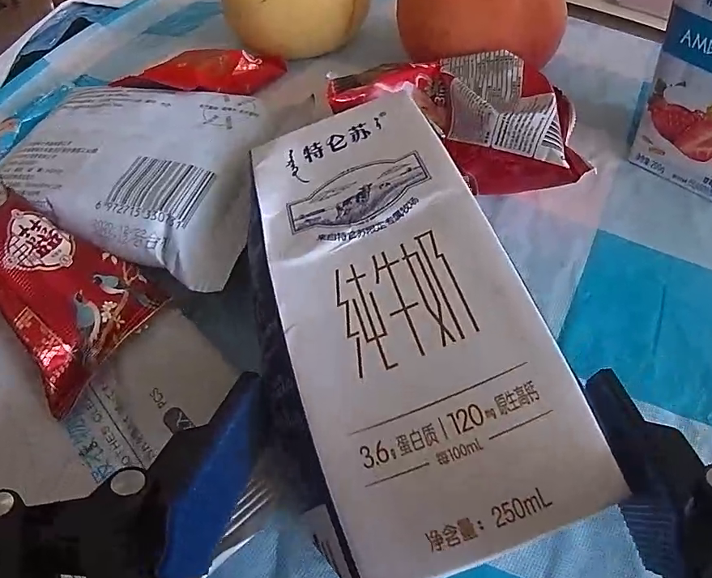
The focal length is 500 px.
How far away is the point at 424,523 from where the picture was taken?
8.2 cm

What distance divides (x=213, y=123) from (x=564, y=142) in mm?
122

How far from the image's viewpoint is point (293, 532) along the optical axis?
114 mm

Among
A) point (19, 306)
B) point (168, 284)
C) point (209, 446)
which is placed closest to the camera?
point (209, 446)

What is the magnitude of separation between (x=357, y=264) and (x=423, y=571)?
0.068 m

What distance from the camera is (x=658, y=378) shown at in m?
0.121

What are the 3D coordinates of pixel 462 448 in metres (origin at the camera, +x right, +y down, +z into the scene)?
(0.019, 0.030, 0.087)

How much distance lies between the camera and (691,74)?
0.417 ft

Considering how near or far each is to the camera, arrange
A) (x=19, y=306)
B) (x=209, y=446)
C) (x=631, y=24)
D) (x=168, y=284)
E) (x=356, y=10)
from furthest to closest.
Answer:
1. (x=631, y=24)
2. (x=356, y=10)
3. (x=168, y=284)
4. (x=19, y=306)
5. (x=209, y=446)

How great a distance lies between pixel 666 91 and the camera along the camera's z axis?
0.140m

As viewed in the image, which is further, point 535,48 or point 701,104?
point 535,48

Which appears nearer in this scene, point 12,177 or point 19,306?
point 19,306

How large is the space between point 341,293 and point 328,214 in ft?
0.080

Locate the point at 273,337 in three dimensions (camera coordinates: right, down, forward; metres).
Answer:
(-0.019, 0.011, 0.115)

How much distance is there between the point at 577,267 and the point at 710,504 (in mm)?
99

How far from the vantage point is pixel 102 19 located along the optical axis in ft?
1.119

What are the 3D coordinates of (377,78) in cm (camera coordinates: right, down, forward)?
(0.6, -7.6, 17.0)

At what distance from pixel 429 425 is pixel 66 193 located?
13.4 cm

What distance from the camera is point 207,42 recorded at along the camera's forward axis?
0.279 m

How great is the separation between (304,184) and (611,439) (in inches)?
3.90

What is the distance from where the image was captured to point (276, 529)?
0.115m

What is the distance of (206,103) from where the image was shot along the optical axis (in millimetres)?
180
